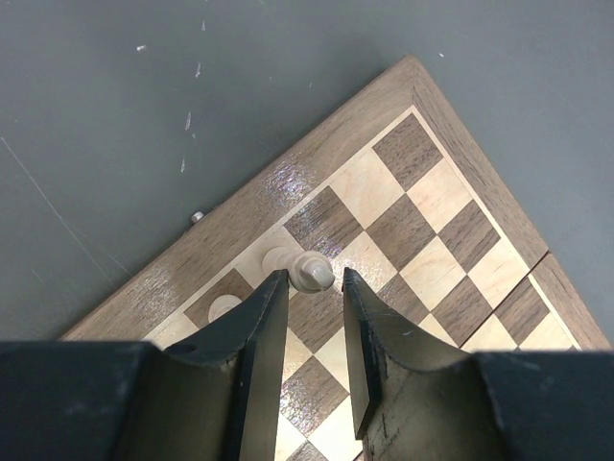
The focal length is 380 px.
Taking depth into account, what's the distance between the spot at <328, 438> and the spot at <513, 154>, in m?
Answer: 0.209 m
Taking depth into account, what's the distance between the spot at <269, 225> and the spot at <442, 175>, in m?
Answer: 0.099 m
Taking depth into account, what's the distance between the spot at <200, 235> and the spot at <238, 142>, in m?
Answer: 0.058 m
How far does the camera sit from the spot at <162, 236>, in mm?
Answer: 191 mm
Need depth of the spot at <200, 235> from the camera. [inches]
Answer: 6.8 in
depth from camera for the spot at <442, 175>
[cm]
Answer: 20.5 cm
